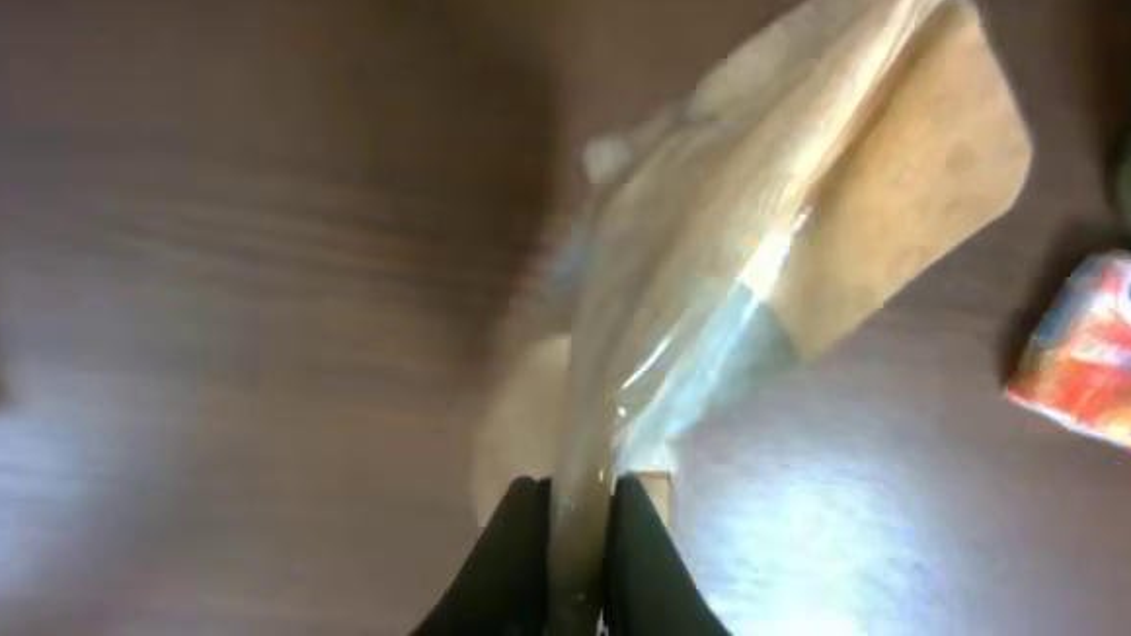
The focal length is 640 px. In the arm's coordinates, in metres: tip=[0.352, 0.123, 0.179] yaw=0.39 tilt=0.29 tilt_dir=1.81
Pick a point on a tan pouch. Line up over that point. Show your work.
Tan pouch: at (806, 227)
Going straight down, the gripper lands at: (549, 300)
Offset right in the image ≈ 0.116 m
Offset up in the image ≈ 0.032 m
Image right, in the arm's axes = (cos(yaw), sin(yaw)) = (cos(0.39), sin(0.39)) = (0.925, 0.380)
Image up, in the arm's axes = (-sin(yaw), cos(yaw)) = (-0.380, 0.925)
Move = offset right × image right + offset up × image up = 0.116 × (0.925, 0.380) + 0.032 × (-0.380, 0.925) = (0.095, 0.074) m
Target = tip + move = (0.352, 0.123) + (0.095, 0.074) = (0.447, 0.197) m
Length of the move = √(0.095² + 0.074²) = 0.120 m
Lined up to begin with (within 0.02 m)? 0.120 ≥ 0.02, so no
